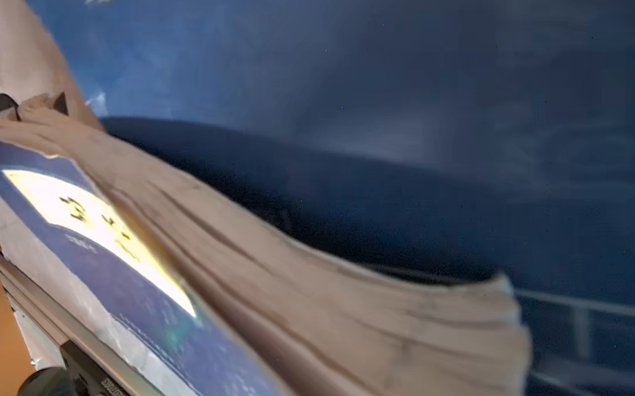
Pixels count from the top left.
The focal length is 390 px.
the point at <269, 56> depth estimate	69 mm
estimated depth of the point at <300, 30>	63 mm
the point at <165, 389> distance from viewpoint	232 mm
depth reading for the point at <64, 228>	129 mm
